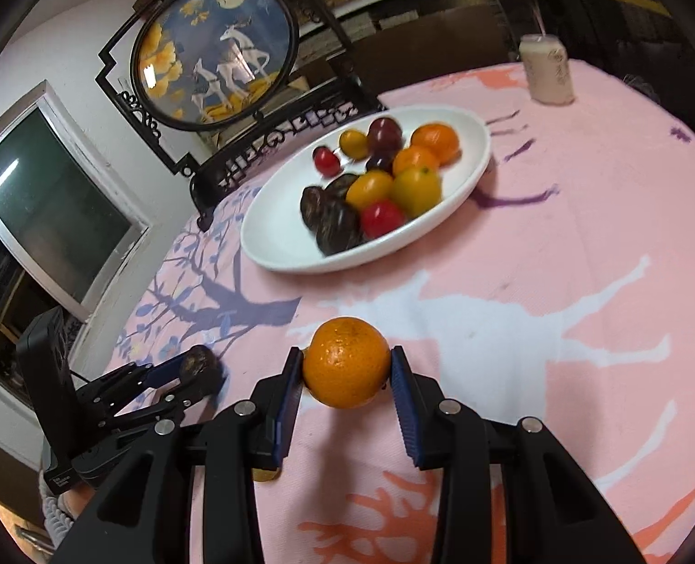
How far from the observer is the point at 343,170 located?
1.018ft

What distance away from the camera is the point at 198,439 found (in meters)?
0.06

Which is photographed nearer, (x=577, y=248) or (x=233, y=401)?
(x=577, y=248)

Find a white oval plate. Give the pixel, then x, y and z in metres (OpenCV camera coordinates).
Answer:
[279, 241], at (-0.066, -0.040, 0.268)

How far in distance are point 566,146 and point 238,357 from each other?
34.1 centimetres

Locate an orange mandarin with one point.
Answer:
(346, 351)

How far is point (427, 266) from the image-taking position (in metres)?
0.18

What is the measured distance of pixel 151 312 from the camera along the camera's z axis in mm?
380

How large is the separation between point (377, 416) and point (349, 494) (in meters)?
0.04

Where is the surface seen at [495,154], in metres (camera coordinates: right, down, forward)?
(0.134, -0.116, 0.210)

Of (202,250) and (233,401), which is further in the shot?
(202,250)

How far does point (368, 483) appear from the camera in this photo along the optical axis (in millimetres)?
110

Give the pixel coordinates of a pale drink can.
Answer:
[547,70]

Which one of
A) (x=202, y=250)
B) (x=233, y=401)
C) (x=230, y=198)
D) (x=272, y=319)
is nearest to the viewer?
(x=233, y=401)

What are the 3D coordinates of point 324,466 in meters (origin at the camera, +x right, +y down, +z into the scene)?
(-0.012, 0.098, 0.125)

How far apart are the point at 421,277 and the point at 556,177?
139 millimetres

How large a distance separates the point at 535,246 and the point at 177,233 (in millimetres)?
1466

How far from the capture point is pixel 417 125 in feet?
0.91

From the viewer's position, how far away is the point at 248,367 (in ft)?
0.65

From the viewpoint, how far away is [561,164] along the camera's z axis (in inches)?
6.49
